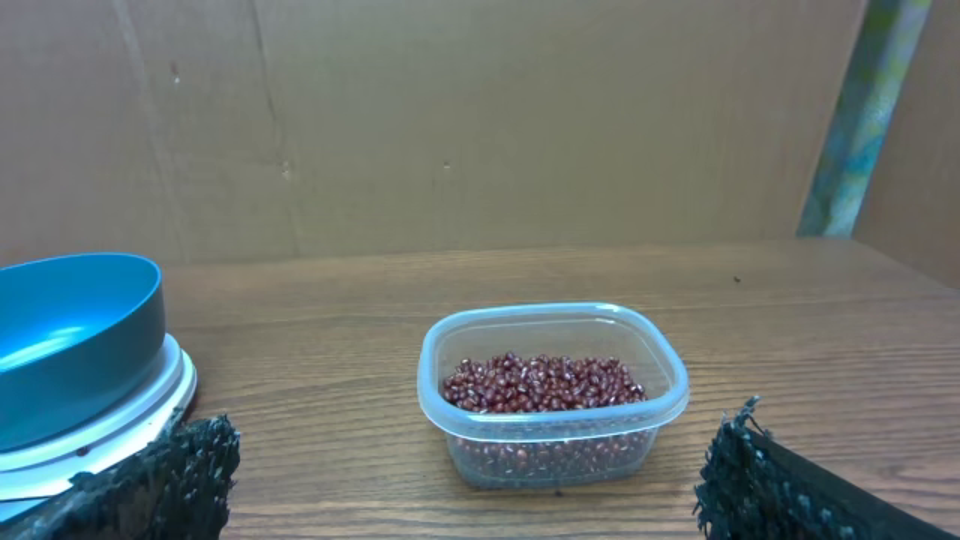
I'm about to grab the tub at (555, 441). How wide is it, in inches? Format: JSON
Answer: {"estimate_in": 5.9}
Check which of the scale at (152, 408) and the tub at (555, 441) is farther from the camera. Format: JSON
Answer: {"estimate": "scale"}
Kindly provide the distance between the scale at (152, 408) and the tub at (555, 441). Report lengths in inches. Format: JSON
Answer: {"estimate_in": 11.0}
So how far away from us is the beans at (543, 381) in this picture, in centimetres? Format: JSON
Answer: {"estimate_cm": 31.9}
